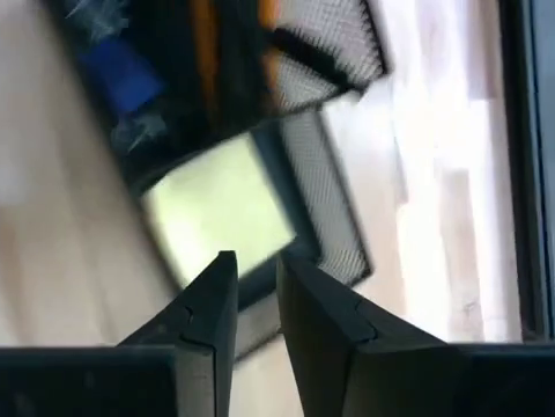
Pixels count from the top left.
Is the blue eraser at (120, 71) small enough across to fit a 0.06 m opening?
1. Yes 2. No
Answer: 1
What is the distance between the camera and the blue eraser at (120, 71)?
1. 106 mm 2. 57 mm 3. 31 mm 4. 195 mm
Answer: 4
